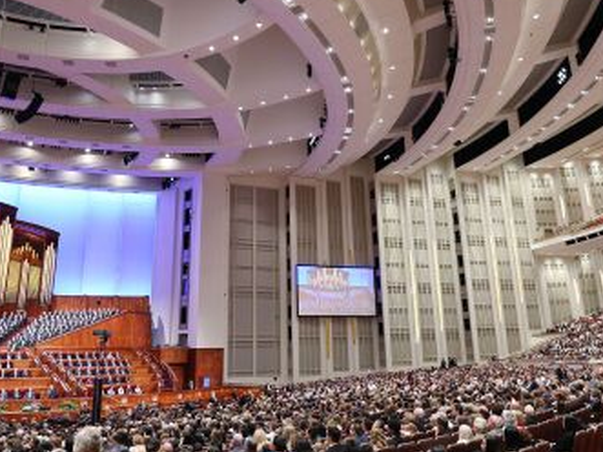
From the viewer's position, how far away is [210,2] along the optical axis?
13379 mm

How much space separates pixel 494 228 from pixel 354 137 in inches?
536

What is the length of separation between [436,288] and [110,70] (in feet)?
60.5

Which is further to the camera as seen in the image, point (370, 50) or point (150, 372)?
point (150, 372)

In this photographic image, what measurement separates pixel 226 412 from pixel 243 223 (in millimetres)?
12456

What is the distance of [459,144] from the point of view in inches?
1027

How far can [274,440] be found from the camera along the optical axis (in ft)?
24.2

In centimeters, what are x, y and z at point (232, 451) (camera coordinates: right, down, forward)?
(-95, 304, 756)

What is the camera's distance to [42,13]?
14.3 m

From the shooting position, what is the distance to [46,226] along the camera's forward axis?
25229 millimetres

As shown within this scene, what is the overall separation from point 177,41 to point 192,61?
2.59 ft

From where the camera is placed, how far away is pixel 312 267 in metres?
24.2

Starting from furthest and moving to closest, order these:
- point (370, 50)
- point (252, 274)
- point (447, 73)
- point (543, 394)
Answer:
point (252, 274) > point (447, 73) > point (370, 50) > point (543, 394)

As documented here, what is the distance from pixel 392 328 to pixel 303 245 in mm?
5741

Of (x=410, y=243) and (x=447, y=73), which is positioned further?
(x=410, y=243)

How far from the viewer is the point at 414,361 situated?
1001 inches

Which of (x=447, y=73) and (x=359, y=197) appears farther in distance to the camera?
(x=359, y=197)

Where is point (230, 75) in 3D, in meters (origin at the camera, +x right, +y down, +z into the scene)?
(-2.22, -4.71, 16.50)

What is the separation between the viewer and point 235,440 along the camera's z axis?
7745mm

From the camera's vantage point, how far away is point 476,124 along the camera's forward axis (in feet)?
69.8

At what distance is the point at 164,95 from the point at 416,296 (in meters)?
15.4

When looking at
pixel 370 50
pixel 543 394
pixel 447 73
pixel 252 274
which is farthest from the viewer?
pixel 252 274

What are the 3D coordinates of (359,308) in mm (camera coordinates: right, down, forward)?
(2627, 3694, 24815)
